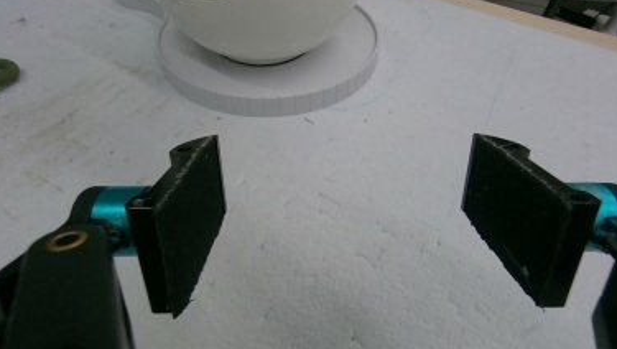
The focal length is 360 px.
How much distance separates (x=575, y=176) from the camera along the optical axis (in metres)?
0.202

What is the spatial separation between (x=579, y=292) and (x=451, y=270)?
0.058 meters

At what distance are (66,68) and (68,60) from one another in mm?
11

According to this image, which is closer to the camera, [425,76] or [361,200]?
[361,200]

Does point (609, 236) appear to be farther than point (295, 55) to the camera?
No

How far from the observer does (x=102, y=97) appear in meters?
0.241

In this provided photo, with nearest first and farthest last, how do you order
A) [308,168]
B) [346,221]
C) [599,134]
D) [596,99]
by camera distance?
[346,221], [308,168], [599,134], [596,99]

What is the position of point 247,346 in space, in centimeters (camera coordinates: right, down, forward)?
(-2.4, 6.9, 14.3)

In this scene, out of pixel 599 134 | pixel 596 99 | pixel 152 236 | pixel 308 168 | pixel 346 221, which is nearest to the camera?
pixel 152 236

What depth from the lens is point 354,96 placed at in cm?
24.6

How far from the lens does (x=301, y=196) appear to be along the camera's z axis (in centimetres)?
19.1

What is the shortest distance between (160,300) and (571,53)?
1.135 feet

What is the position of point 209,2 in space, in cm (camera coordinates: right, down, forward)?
(-5.1, -9.0, 18.7)

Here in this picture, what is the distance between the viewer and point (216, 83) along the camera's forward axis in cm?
23.4

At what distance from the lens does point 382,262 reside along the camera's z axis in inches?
6.58

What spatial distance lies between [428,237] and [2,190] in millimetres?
224

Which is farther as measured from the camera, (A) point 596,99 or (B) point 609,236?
(A) point 596,99

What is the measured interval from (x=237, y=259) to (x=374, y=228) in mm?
68

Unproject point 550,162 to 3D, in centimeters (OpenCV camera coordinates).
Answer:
(14.4, -0.7, 20.9)

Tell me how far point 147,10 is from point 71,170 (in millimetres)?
182

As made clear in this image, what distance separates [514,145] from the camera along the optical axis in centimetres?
9.7

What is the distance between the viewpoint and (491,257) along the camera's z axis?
169mm

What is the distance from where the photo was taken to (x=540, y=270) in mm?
79
